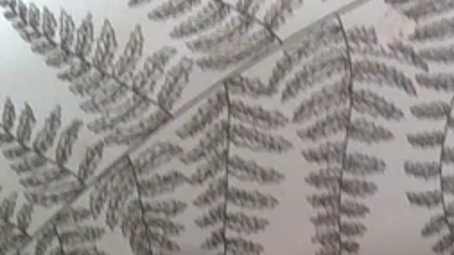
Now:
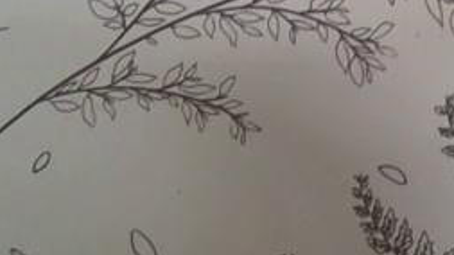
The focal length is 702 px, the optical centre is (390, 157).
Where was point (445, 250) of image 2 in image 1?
[83, 18]
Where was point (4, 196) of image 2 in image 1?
out of view
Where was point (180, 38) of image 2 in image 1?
out of view
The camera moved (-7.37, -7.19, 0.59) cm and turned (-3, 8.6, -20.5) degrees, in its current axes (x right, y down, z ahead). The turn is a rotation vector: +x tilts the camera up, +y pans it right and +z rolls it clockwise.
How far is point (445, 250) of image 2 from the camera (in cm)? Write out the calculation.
Same point in image 1: (83, 18)
Lens distortion: small
Without the rotation = (83, 18) rotated by (3, -8.6, 20.5) degrees = (28, -160)
Parallax in x = 28 - 445 = -417 px
Pixels from centre = 28 - 390 = -362 px
Depth = (focal length × move right - pixels from centre × move ahead) / parallax = (702 × (-7.37) - (-362) × 0.59) / (-417) = (-5173.74 - (-213.58)) / (-417) = -4960.16 / (-417) = 11.9 cm
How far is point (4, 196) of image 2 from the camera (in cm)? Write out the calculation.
Same point in image 1: out of view, so can't triangulate
Estimated depth ≈ 11.5 cm
